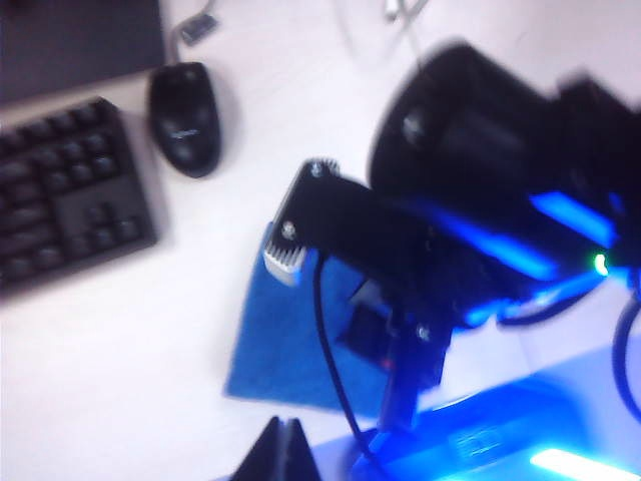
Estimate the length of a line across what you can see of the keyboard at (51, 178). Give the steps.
Actual size: about 13.1 cm
Edges: (32, 121), (81, 267)
Size in the image = sqrt((81 - 32)^2 + (267 - 121)^2) = 154 px
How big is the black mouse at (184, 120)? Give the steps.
Actual size: about 10.6 cm
Edges: (174, 65), (194, 176)
Size in the image = sqrt((194 - 174)^2 + (176 - 65)^2) = 113 px
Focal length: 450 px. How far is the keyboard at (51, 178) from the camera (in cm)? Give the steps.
Distance = focal length * actual size / size in the image = 450 * 13.1 / 154 = 38.3 cm
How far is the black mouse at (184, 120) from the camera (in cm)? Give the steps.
Distance = focal length * actual size / size in the image = 450 * 10.6 / 113 = 42.2 cm
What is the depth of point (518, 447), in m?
0.378
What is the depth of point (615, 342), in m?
0.394
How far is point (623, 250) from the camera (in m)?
0.148
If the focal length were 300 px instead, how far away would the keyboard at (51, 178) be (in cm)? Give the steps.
Distance = focal length * actual size / size in the image = 300 * 13.1 / 154 = 25.5 cm
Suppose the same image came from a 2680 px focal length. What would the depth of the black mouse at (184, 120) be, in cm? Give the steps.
Distance = focal length * actual size / size in the image = 2680 * 10.6 / 113 = 251.4 cm
